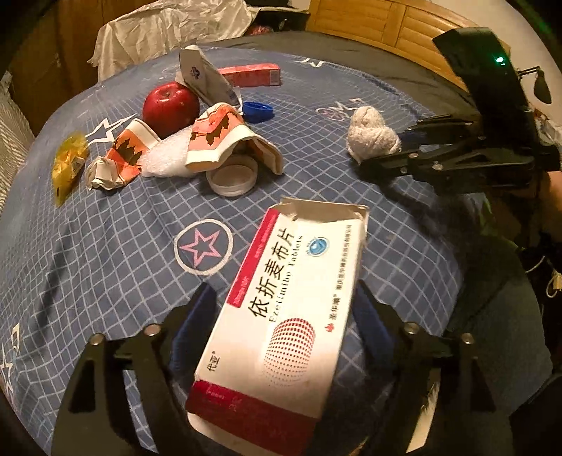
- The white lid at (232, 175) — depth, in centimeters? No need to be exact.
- roughly 16cm
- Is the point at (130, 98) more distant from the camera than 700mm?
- no
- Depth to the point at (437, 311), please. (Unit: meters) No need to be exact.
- roughly 0.11m
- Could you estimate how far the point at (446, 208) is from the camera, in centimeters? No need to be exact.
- roughly 16cm
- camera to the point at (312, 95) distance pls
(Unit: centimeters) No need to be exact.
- roughly 28cm
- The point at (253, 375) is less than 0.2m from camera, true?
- yes
